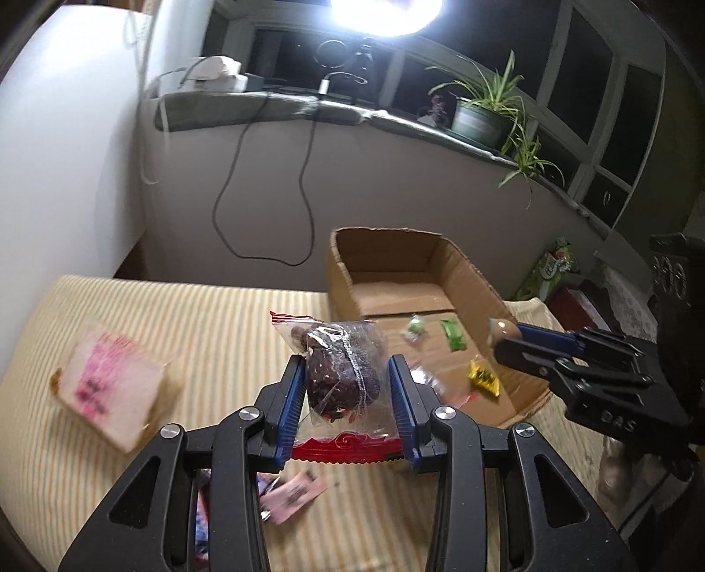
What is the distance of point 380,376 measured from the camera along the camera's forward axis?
0.109 metres

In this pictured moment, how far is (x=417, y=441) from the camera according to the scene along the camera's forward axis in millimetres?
70

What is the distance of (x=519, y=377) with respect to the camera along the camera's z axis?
0.237 m

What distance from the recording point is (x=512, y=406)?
0.769 ft

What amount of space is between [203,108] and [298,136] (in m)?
0.201

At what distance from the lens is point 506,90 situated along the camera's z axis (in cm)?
44.7

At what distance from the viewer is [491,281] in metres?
0.808

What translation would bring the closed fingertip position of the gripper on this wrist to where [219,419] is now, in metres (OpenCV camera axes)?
(-0.100, 0.065, 0.048)

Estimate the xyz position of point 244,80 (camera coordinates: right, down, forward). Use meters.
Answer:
(-0.199, -0.412, 0.378)

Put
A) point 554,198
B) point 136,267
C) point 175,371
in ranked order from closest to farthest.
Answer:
1. point 175,371
2. point 136,267
3. point 554,198

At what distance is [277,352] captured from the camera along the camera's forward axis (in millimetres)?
240

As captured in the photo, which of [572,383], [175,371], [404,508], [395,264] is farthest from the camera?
[395,264]

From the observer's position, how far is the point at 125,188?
38.5 centimetres

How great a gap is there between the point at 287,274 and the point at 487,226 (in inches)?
21.67

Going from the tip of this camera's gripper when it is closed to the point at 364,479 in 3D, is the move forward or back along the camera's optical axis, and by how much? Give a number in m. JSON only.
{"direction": "forward", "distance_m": 0.041}

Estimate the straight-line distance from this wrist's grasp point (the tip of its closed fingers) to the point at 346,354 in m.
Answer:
0.023

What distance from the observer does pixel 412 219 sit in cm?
61.4

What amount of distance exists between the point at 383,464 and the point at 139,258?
0.710 meters

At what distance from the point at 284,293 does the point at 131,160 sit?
0.467m

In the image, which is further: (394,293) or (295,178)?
(295,178)

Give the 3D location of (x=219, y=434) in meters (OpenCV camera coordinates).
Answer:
(-0.037, 0.041, 0.065)

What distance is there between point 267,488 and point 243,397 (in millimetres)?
81

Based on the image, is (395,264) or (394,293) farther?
(395,264)

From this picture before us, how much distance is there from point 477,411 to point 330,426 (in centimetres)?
19.5

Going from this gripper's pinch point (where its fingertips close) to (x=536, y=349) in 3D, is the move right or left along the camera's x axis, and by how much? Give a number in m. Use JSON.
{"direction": "right", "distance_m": 0.114}

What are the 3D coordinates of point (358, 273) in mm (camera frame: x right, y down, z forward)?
(14, -23, 347)

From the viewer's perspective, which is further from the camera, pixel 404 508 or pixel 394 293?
pixel 394 293
